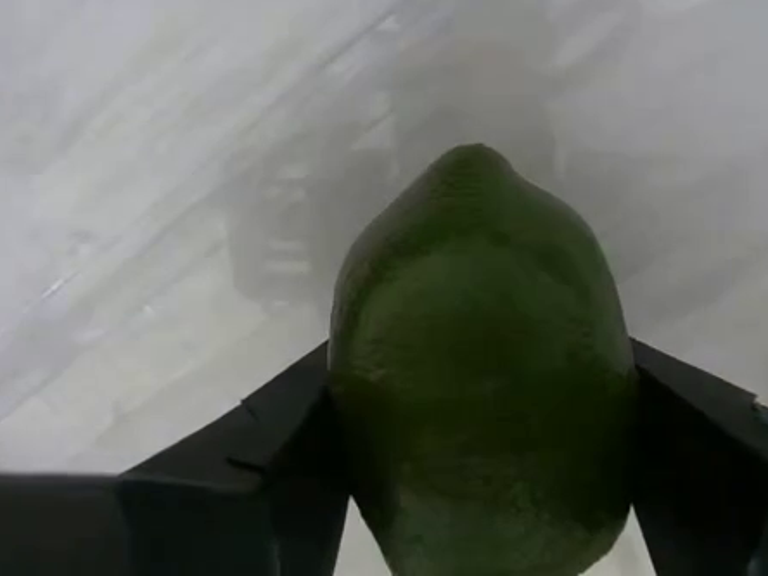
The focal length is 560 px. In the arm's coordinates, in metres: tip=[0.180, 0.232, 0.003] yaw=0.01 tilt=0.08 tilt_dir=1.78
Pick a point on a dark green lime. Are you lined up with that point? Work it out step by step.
Dark green lime: pixel (480, 360)
Going straight down, the gripper lands at: (483, 368)
Gap right in the image: about -0.004 m
Gap up in the image: about 0.018 m
Image right, in the arm's axes = (cos(yaw), sin(yaw)) = (cos(0.01), sin(0.01)) = (1.000, 0.010)
Image up, in the arm's axes = (-sin(yaw), cos(yaw)) = (-0.010, 1.000)
Move = gap right * image right + gap up * image up = -0.004 * (1.000, 0.010) + 0.018 * (-0.010, 1.000) = (-0.004, 0.018) m
Target = tip + move = (0.180, 0.232) + (-0.004, 0.018) = (0.176, 0.250) m
Length of the move = sqrt((-0.004)^2 + 0.018^2) = 0.018 m
Lined up (within 0.02 m)? 0.018 < 0.02, so yes
